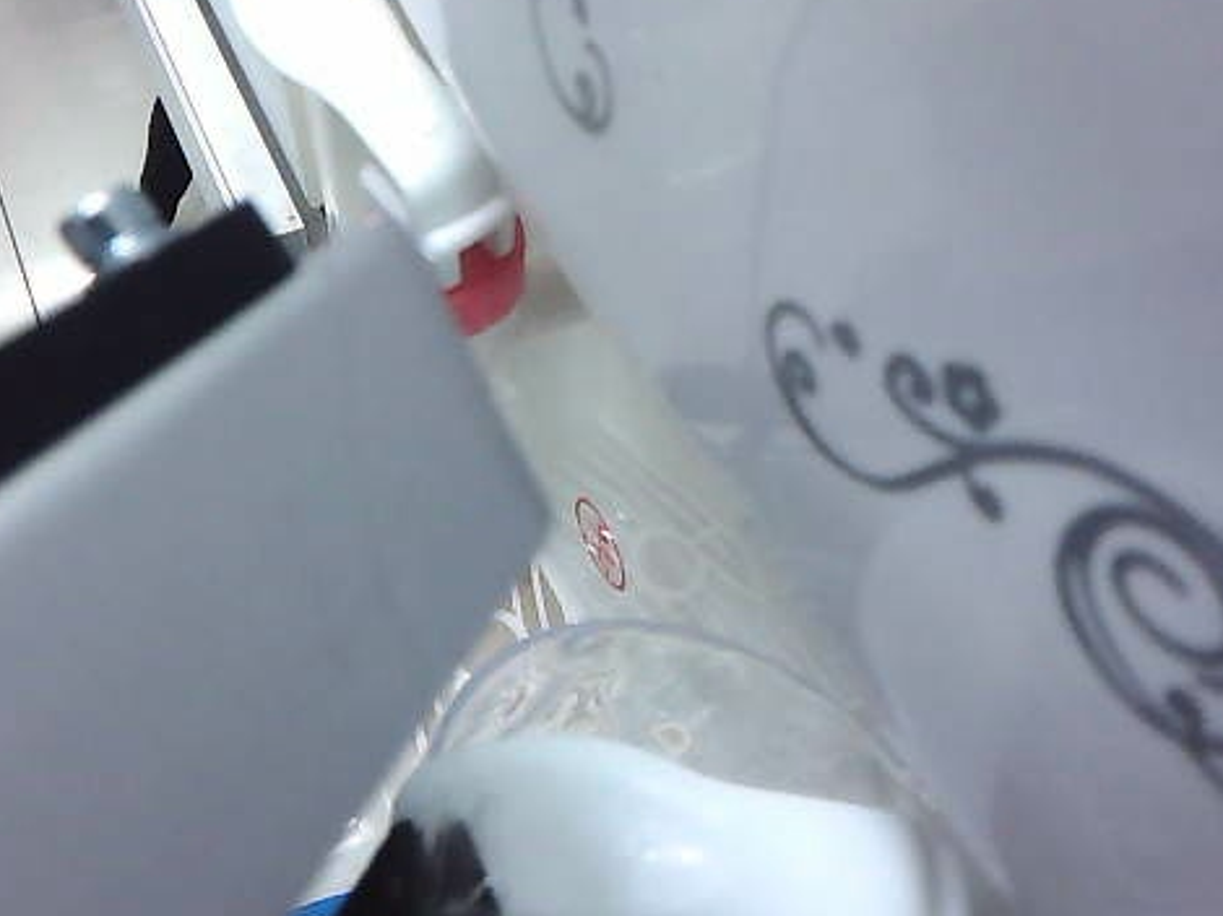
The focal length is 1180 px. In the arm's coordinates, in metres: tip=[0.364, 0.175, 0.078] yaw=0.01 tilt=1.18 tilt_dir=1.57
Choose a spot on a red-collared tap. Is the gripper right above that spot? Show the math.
Red-collared tap: pixel (477, 274)
Spot straight below the gripper: (419, 834)
Gap right in the image ≈ 0.000 m
Gap up in the image ≈ 0.085 m
Image right, in the arm's axes = (cos(yaw), sin(yaw)) = (cos(0.01), sin(0.01)) = (1.000, 0.010)
Image up, in the arm's axes = (-sin(yaw), cos(yaw)) = (-0.010, 1.000)
Move = gap right × image right + gap up × image up = 0.000 × (1.000, 0.010) + 0.085 × (-0.010, 1.000) = (-0.001, 0.085) m
Target = tip + move = (0.364, 0.175) + (-0.001, 0.085) = (0.363, 0.260) m
Distance to move = √((-0.001)² + 0.085²) = 0.085 m
Lined up (within 0.02 m)? 0.085 ≥ 0.02, so no
